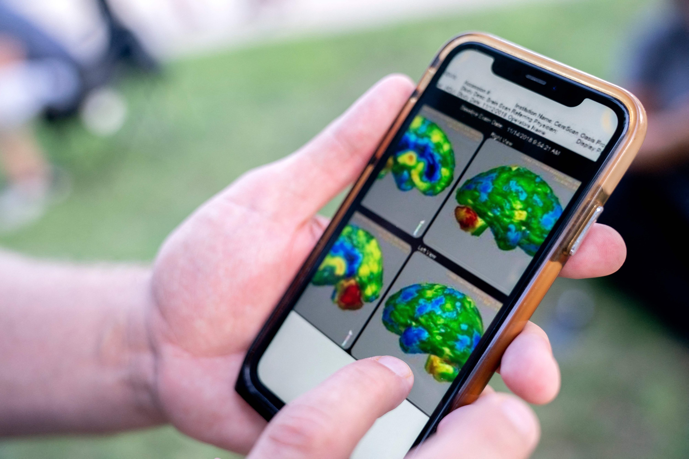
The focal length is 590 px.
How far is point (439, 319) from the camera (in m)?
0.224
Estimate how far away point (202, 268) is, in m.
0.262
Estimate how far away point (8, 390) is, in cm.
28.4
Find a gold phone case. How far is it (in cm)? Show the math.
Location: (569, 230)
Endpoints: (453, 404), (572, 68)
Span in pixels = sqrt((572 - 453)**2 + (404 - 68)**2) = 356 px
True span ~ 12.8 cm
Depth = focal length * true span / span in pixels = 590 * 12.8 / 356 = 21.2 cm
